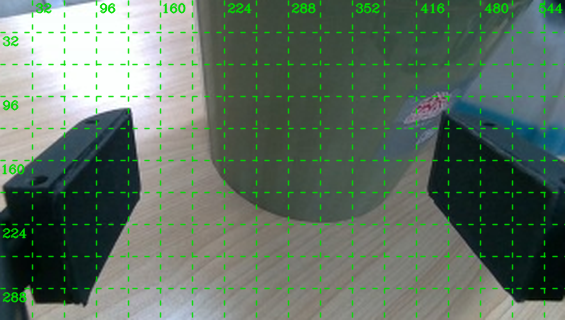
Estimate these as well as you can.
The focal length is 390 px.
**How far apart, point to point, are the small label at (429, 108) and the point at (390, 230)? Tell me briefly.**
Around 10.9 cm.

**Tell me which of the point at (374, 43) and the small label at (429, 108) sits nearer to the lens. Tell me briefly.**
The point at (374, 43) is the nearer one.

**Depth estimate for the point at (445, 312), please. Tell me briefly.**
24.7 cm from the camera.

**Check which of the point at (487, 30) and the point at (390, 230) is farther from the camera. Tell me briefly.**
The point at (390, 230) sits farther back.

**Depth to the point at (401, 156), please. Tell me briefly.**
24.0 cm.

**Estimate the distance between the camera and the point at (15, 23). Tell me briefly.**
Its depth is about 39.9 cm.

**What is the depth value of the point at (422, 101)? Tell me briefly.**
Roughly 19.8 cm.

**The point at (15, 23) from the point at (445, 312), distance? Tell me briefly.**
Roughly 48.9 cm in a straight line.

